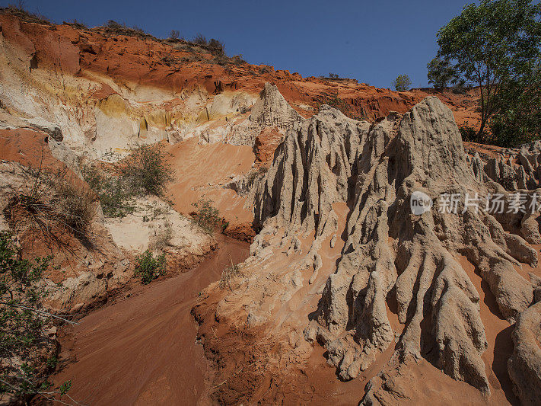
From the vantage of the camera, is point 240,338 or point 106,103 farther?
point 106,103

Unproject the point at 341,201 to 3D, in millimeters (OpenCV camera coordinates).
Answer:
(2027, -45, 7119)

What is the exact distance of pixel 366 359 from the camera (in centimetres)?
327

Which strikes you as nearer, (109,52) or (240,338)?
(240,338)

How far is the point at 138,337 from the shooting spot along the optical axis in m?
5.62

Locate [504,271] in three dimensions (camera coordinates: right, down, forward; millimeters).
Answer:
(3093, 903, 3247)

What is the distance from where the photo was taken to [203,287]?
7.89m

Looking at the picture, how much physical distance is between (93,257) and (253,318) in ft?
17.0

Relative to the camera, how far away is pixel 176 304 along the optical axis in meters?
6.99

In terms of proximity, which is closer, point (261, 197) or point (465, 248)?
point (465, 248)

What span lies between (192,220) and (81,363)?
7749 mm

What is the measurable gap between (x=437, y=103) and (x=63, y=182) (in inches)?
383

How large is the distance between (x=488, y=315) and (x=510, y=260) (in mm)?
962

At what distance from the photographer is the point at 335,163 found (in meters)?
7.77

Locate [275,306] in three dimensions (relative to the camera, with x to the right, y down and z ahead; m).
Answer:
(0.10, 2.13, 5.14)

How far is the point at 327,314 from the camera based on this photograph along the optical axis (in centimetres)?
410

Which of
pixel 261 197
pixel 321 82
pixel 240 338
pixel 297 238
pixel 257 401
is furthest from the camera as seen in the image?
pixel 321 82

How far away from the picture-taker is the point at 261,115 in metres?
18.7

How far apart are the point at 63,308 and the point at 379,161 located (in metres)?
8.45

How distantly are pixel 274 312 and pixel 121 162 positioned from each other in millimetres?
16899

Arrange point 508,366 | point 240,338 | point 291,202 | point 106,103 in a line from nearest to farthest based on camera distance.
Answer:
point 508,366 < point 240,338 < point 291,202 < point 106,103

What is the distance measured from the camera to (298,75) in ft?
120

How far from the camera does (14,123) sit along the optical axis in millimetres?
7699
